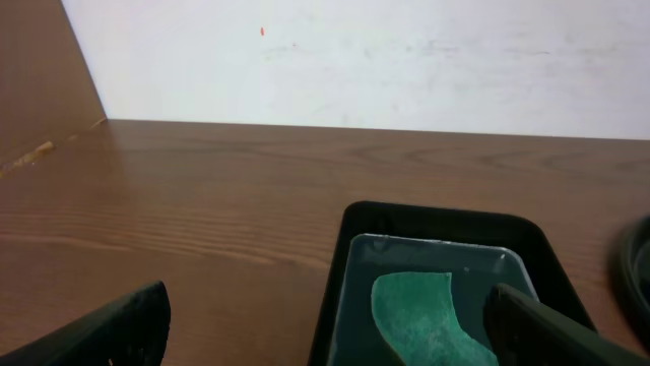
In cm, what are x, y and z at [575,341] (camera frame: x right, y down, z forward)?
(4.8, 3.0, 6.3)

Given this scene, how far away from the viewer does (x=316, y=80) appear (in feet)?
1.88

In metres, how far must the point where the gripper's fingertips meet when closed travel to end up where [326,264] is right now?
0.23

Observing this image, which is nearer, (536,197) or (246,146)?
(536,197)

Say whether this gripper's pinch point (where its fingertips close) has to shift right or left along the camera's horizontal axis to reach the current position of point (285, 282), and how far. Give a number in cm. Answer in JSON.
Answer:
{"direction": "left", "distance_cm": 3.8}

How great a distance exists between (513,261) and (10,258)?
510 millimetres

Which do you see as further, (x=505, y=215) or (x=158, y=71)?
(x=158, y=71)

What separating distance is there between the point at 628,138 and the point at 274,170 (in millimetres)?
591

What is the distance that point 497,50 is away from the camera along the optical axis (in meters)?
0.51

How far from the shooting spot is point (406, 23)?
506mm

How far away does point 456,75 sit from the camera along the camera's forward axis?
536mm

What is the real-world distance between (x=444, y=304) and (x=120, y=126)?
661 mm

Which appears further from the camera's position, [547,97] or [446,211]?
[547,97]

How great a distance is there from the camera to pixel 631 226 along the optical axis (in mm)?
369

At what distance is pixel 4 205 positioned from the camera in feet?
1.37

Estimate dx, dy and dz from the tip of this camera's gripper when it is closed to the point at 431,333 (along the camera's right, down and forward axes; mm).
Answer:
(72, 70, 131)

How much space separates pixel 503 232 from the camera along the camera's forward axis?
0.32 m

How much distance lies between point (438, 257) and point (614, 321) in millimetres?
145

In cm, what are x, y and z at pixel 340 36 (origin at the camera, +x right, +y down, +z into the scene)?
(2.1, -23.7, 52.9)

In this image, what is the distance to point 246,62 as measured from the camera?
0.57 m

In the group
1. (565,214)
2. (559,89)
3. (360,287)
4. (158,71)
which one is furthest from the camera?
(158,71)

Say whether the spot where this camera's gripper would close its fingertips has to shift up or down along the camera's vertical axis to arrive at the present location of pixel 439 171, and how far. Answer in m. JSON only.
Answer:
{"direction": "up", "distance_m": 0.051}

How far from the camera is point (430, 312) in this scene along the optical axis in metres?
0.24

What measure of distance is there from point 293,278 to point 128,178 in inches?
12.48

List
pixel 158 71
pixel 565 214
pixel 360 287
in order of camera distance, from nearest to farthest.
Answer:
pixel 360 287, pixel 565 214, pixel 158 71

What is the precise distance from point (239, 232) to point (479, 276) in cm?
25.1

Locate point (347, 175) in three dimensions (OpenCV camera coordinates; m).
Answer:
(0.029, -0.011, 0.469)
